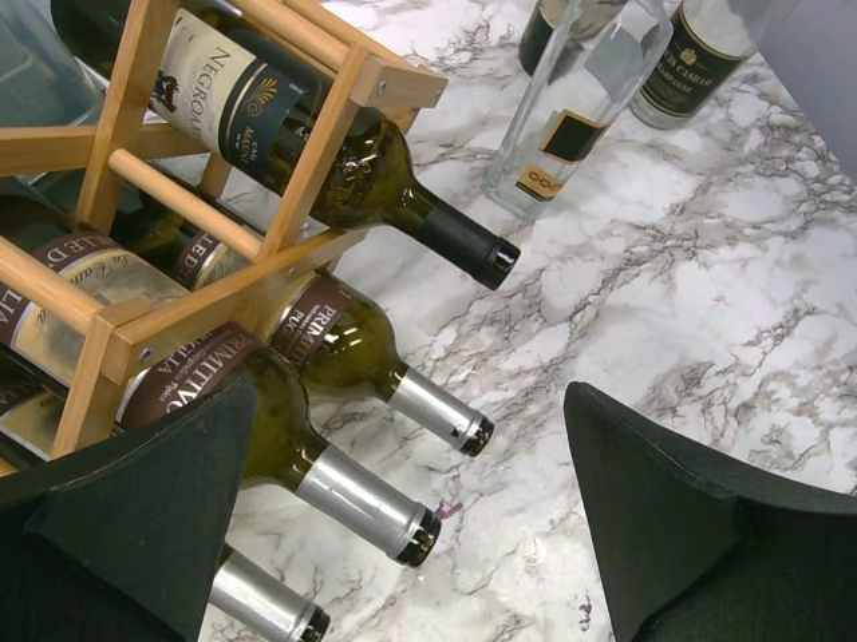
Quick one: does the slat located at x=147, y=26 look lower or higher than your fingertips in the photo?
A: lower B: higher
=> B
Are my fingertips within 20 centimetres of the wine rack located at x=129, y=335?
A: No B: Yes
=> B
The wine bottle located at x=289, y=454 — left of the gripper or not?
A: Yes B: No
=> A
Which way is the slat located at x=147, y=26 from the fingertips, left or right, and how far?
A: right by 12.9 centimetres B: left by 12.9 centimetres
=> B
